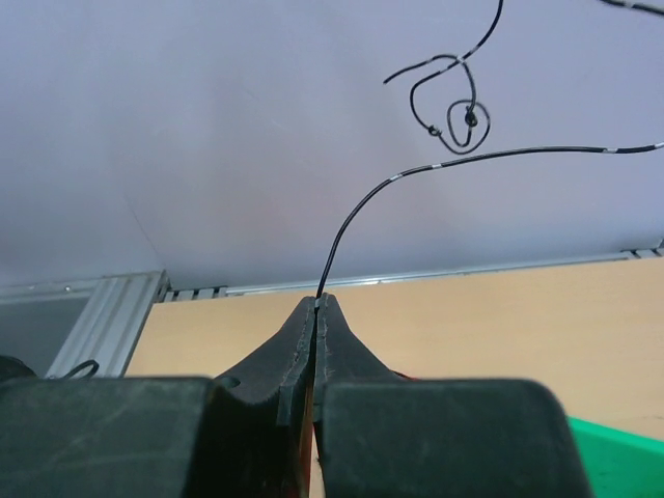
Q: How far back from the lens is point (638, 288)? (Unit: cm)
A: 51
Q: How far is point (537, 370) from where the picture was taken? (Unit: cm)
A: 43
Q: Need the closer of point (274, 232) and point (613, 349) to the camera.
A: point (613, 349)
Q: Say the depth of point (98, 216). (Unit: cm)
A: 54
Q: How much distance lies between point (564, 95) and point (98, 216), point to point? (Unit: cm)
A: 60
